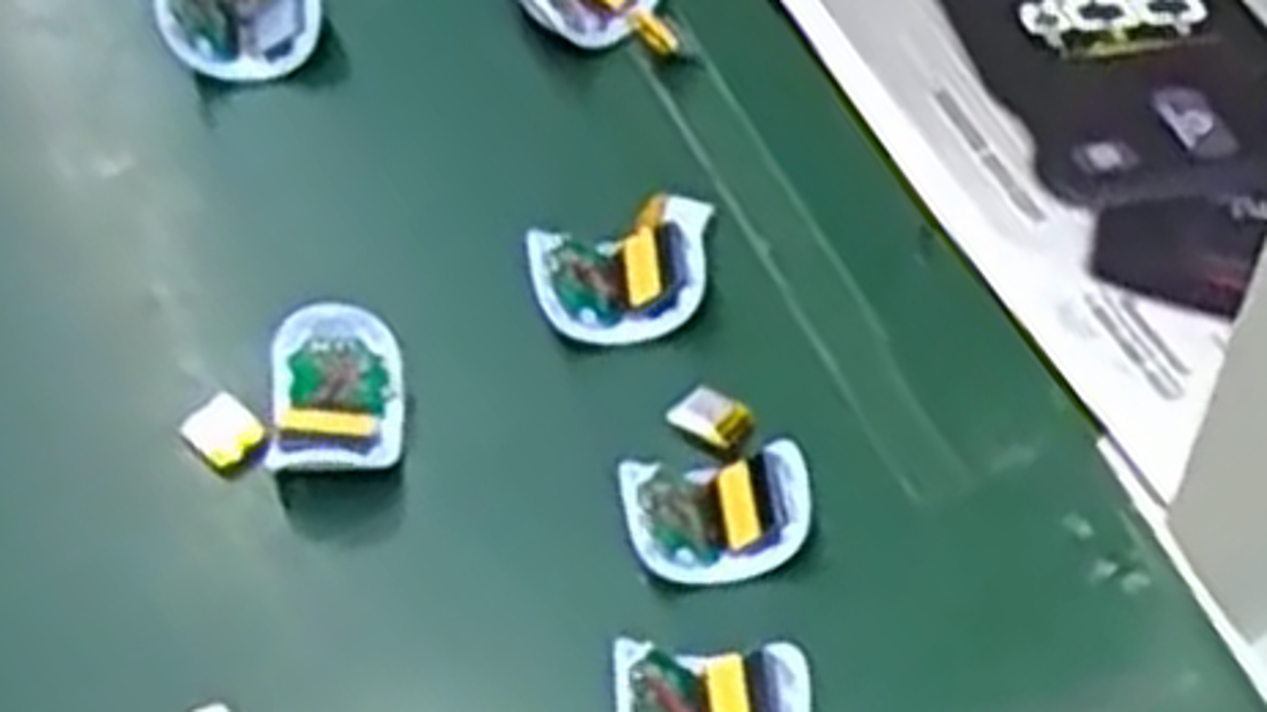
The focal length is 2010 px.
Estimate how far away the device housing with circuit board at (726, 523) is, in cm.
47.0
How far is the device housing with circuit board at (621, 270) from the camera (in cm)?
50.5
